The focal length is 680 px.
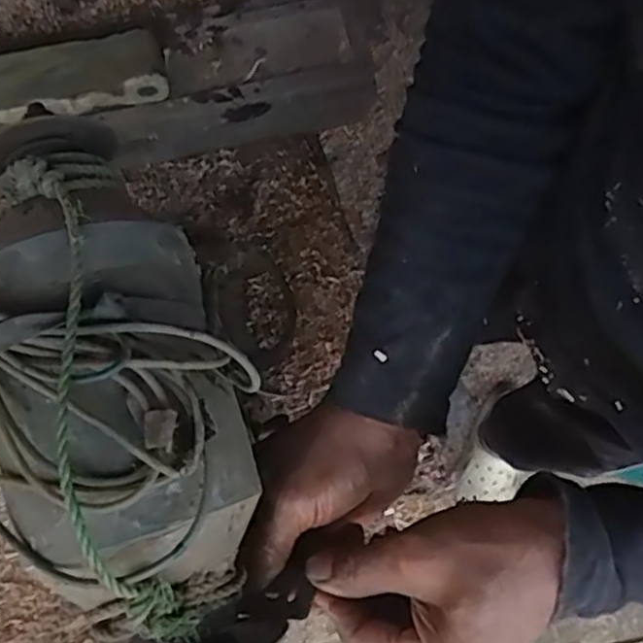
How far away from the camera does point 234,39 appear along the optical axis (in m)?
0.565

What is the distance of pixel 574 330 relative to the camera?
1.541ft

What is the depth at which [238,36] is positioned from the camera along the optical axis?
566 millimetres

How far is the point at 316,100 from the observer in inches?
22.68

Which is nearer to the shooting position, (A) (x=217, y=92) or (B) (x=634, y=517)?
(B) (x=634, y=517)

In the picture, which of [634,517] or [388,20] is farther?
[388,20]

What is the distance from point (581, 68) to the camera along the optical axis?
390 millimetres

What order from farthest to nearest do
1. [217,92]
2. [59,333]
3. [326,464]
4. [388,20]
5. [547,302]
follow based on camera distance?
[388,20] > [217,92] > [547,302] > [326,464] > [59,333]

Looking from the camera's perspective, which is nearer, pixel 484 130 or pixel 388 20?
pixel 484 130

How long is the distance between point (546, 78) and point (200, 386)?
0.254m

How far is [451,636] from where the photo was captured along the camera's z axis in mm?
320

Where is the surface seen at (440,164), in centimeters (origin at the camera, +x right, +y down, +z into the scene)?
(6.8, -9.0, 39.9)

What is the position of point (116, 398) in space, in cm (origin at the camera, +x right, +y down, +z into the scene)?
(-9.6, 3.6, 31.3)

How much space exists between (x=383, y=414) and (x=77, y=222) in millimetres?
196

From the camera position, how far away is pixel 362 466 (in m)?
0.386

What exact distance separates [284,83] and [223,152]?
0.279 ft

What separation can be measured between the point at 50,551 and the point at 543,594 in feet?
0.745

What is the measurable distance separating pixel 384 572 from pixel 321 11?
0.455 meters

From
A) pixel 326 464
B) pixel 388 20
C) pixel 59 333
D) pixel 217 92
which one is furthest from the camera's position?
pixel 388 20

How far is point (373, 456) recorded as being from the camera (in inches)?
15.31

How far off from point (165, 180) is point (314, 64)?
161mm

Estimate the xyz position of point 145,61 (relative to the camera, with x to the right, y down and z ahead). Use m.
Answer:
(-0.140, -0.206, 0.531)

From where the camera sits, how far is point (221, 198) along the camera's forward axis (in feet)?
1.953
